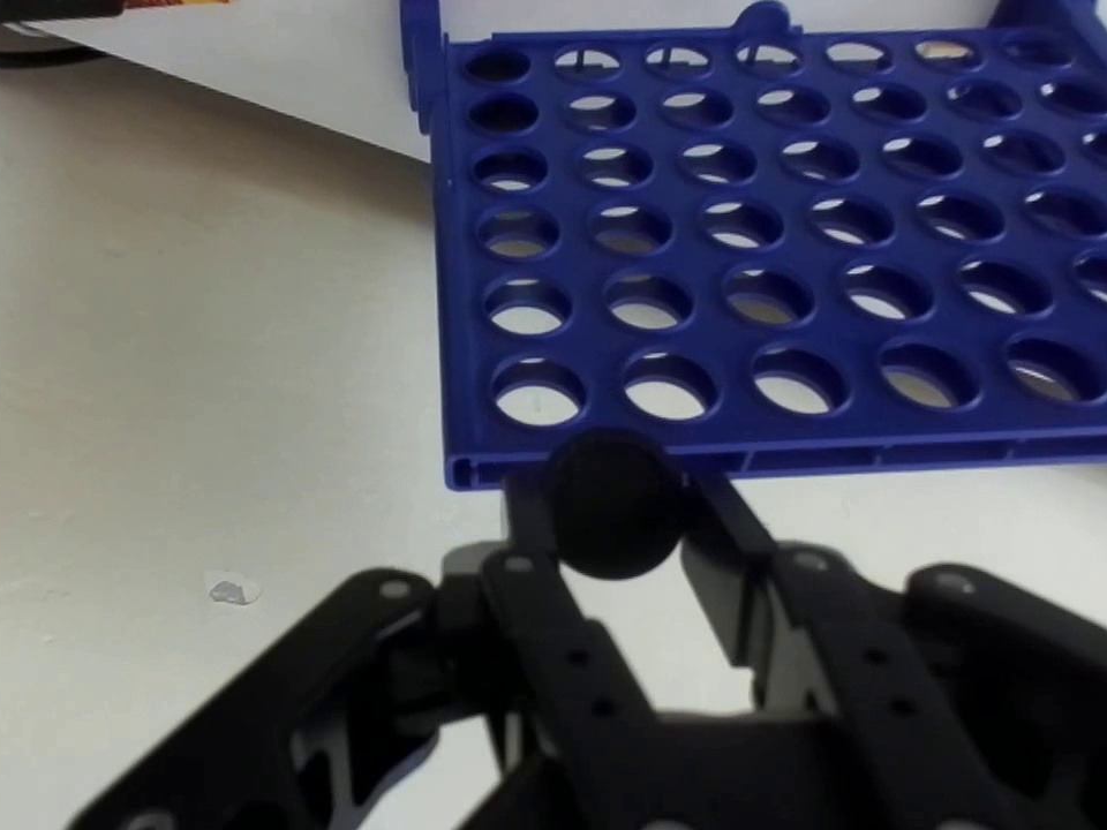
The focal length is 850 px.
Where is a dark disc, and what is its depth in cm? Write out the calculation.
Position in the image: (610, 503)
Edge pixels: (558, 447), (661, 562)
Size in the image = √((661 - 558)² + (562 - 447)²) = 154 px
Actual size ≈ 3.1 cm
Depth = focal length · actual size / size in the image = 850 · 3.1 / 154 = 17.1 cm
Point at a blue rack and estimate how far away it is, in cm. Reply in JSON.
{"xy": [813, 256], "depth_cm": 24.2}
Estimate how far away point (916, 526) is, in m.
0.52
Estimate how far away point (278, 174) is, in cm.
43.3
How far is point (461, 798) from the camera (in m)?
0.30
